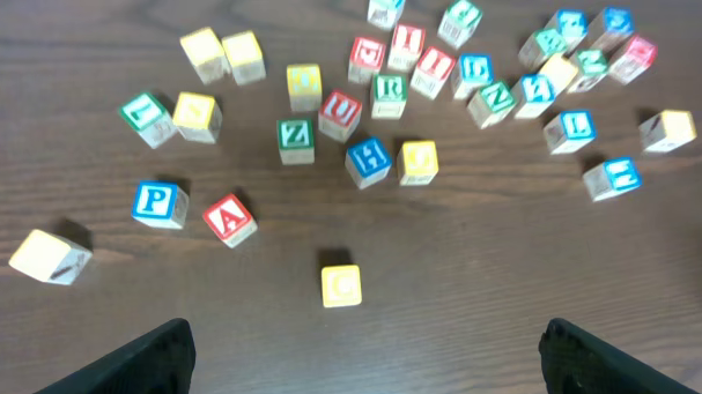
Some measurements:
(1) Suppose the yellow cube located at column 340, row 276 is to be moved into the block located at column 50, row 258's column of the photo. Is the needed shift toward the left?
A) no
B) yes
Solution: B) yes
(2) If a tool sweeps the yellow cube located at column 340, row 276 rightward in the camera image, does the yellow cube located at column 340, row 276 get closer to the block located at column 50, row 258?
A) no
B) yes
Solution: A) no
